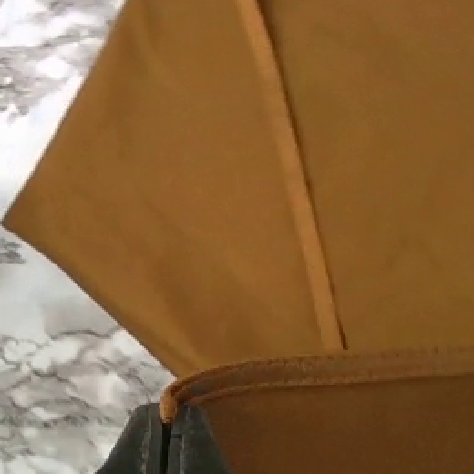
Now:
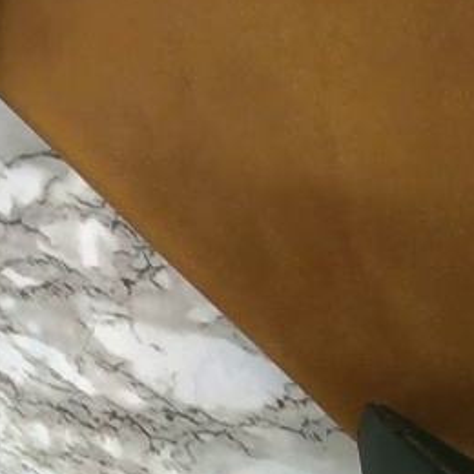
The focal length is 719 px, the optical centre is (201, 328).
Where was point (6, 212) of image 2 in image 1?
[44, 368]
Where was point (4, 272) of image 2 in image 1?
[33, 410]
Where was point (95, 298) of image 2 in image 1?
[104, 424]
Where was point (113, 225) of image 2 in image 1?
[127, 376]
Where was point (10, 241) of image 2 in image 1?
[42, 388]
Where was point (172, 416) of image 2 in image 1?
out of view
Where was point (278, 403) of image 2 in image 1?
out of view
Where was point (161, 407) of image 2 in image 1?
out of view
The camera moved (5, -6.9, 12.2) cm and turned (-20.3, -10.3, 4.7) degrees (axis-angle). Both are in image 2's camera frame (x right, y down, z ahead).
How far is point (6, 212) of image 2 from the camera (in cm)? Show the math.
Same point in image 1: (44, 368)
Lens distortion: small
Without the rotation = (44, 368) rotated by (20.3, 10.3, -4.7) degrees = (166, 116)
Disparity in x = 166 - 6 = 160 px
Pixels from centre = 166 - 201 = -35 px
Depth = (focal length * move right - pixels from centre * move ahead) / disparity = (719 * 5 - (-35) * 12.2) / 160 = (3595 - (-427)) / 160 = 4022 / 160 = 25.1 cm
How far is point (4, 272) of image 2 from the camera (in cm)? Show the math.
Same point in image 1: (33, 410)
Lens distortion: small
Without the rotation = (33, 410) rotated by (20.3, 10.3, -4.7) degrees = (161, 161)
Disparity in x = 161 - 4 = 157 px
Pixels from centre = 161 - 201 = -40 px
Depth = (focal length * move right - pixels from centre * move ahead) / disparity = (719 * 5 - (-40) * 12.2) / 157 = (3595 - (-488)) / 157 = 4083 / 157 = 26.0 cm
